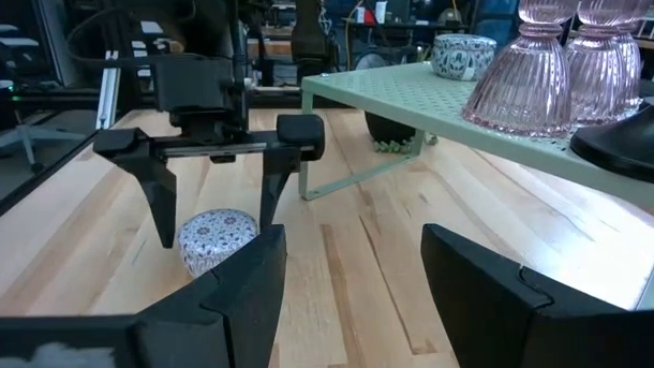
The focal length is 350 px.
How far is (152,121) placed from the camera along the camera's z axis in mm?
617

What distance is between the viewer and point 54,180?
421 millimetres

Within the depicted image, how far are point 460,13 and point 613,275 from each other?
5.27 m

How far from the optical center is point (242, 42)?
0.31 meters

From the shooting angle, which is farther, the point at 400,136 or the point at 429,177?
the point at 400,136

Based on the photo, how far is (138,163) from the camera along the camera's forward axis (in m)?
0.27

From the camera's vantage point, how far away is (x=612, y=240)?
0.35 m

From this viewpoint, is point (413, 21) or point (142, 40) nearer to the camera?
point (142, 40)

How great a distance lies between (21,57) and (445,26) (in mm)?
4341

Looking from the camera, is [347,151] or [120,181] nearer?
[120,181]

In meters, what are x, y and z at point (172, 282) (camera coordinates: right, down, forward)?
(-0.125, 0.080, 0.282)

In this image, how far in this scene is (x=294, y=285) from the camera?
0.932 feet

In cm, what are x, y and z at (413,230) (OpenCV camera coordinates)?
(8.8, 4.7, 35.8)

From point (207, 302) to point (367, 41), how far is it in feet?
14.98

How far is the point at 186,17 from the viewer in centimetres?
25.0

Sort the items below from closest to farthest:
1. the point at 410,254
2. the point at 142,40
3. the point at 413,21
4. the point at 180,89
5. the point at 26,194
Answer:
1. the point at 180,89
2. the point at 410,254
3. the point at 26,194
4. the point at 142,40
5. the point at 413,21

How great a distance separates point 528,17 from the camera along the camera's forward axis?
0.21 meters

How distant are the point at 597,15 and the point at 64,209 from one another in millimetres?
499

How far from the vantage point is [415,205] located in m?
0.40

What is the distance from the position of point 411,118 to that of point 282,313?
0.566ft

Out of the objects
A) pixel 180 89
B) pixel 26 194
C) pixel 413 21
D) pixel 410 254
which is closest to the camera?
pixel 180 89

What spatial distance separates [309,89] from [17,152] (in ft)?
9.23

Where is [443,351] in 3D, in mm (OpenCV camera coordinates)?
(79, 113, 236)
